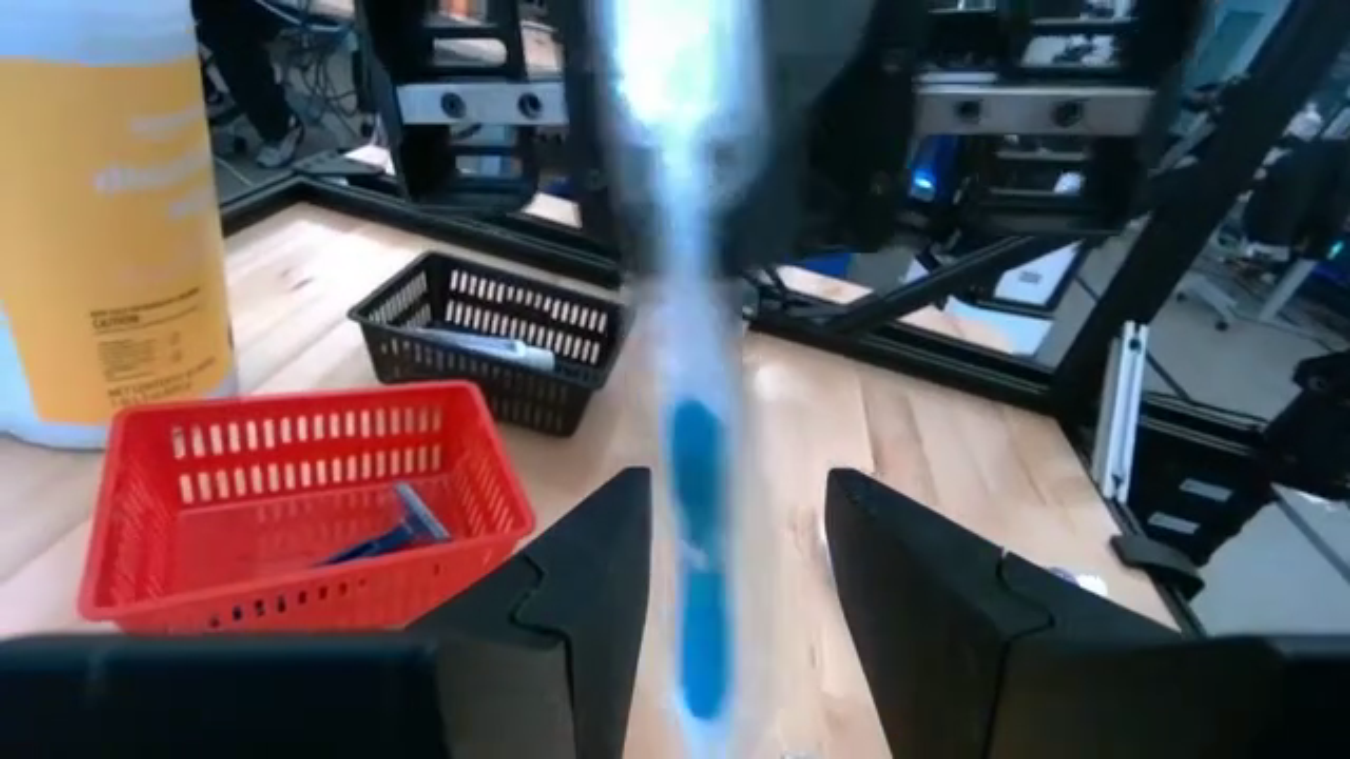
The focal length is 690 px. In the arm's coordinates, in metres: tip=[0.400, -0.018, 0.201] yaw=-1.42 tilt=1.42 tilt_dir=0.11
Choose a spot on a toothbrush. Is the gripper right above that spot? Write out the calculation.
Toothbrush: at (686, 422)
Spot straight below the gripper: (730, 538)
Offset right in the picture ≈ -0.013 m
Offset up in the picture ≈ 0.002 m
Picture right, in the arm's axes = (cos(yaw), sin(yaw)) = (cos(-1.42), sin(-1.42)) = (0.150, -0.989)
Picture up, in the arm's axes = (-sin(yaw), cos(yaw)) = (0.989, 0.150)
Move = offset right * picture right + offset up * picture up = -0.013 * (0.150, -0.989) + 0.002 * (0.989, 0.150) = (0.000, 0.013) m
Goal = tip + move = (0.400, -0.018) + (0.000, 0.013) = (0.400, -0.005) m
Length of the move = sqrt(0.000^2 + 0.013^2) = 0.013 m
Lined up (within 0.02 m)? 0.013 < 0.02, so yes
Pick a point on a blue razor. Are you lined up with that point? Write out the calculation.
Blue razor: at (412, 517)
Spot straight below the gripper: (730, 538)
Offset right in the picture ≈ -0.097 m
Offset up in the picture ≈ 0.173 m
Picture right, in the arm's axes = (cos(yaw), sin(yaw)) = (cos(-1.42), sin(-1.42)) = (0.150, -0.989)
Picture up, in the arm's axes = (-sin(yaw), cos(yaw)) = (0.989, 0.150)
Move = offset right * picture right + offset up * picture up = -0.097 * (0.150, -0.989) + 0.173 * (0.989, 0.150) = (0.157, 0.122) m
Goal = tip + move = (0.400, -0.018) + (0.157, 0.122) = (0.557, 0.104) m
Length of the move = sqrt(0.157^2 + 0.122^2) = 0.199 m
Lined up (within 0.02 m)? 0.199 >= 0.02, so no
